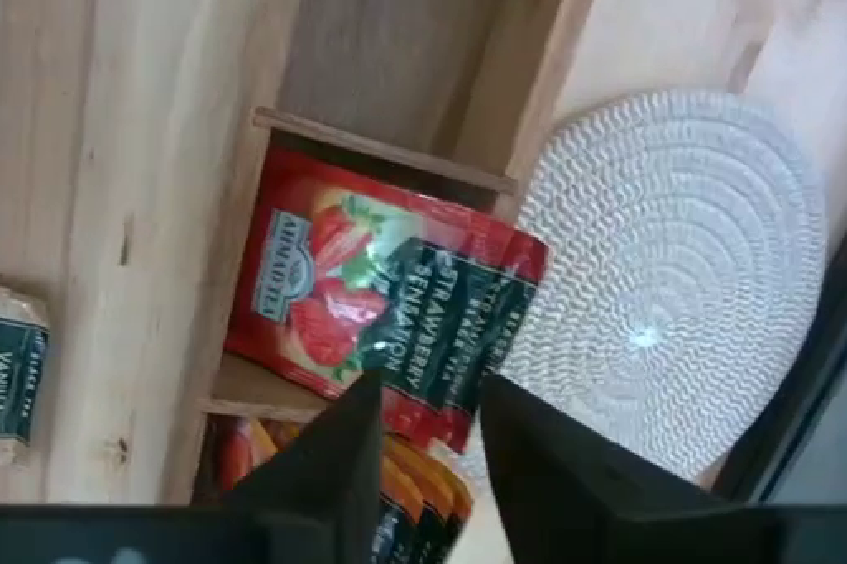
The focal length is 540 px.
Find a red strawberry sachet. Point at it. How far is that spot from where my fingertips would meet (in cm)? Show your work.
Where the fingertips would meet: at (433, 393), depth: about 10.9 cm
Red strawberry sachet: at (387, 286), depth: about 14.8 cm
Forward = object depth - fingertip depth = 14.8 - 10.9 = 3.9 cm
Right of the fingertips: about -0.9 cm
Down from the fingertips: about -2.3 cm
Total distance = sqrt(forward^2 + right^2 + down^2) = sqrt(3.9^2 + (-0.9)^2 + (-2.3)^2) = 4.6 cm
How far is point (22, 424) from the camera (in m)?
0.178
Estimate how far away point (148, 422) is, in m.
0.195
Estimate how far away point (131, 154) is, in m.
0.163
